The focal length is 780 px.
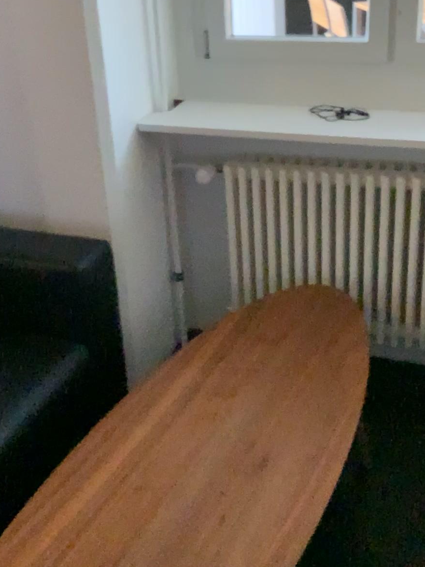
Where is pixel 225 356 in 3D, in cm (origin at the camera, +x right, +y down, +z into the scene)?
(4, 19, 211)

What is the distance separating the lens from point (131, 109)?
2332 millimetres

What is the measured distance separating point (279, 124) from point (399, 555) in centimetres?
122

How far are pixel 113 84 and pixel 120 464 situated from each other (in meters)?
1.08

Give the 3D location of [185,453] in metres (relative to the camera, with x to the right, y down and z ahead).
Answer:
(-0.06, 0.38, 1.76)

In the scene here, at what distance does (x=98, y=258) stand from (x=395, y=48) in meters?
1.11

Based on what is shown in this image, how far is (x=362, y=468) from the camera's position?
227 cm

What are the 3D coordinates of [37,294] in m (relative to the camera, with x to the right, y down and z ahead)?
(-0.48, 0.03, 2.13)

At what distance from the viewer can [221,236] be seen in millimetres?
2684

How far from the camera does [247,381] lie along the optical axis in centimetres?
200

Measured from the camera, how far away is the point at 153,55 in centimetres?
242

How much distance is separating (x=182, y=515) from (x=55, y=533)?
9.8 inches

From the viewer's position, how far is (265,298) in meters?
2.48

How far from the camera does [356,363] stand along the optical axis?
2.04 m

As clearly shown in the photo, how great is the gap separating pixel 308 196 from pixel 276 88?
1.32 ft

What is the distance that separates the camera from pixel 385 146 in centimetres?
222

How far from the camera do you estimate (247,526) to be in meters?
1.55
